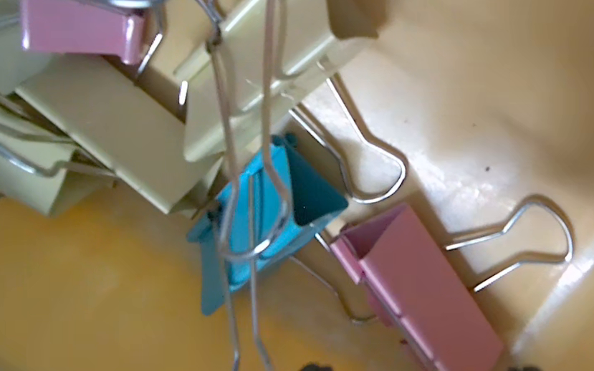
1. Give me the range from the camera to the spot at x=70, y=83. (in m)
0.150m
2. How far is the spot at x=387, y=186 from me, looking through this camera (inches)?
5.3in
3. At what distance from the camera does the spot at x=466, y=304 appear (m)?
0.133m
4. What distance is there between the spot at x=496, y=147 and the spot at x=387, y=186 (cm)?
3.3cm
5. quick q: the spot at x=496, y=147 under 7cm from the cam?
nope
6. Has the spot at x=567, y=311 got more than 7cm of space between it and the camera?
yep
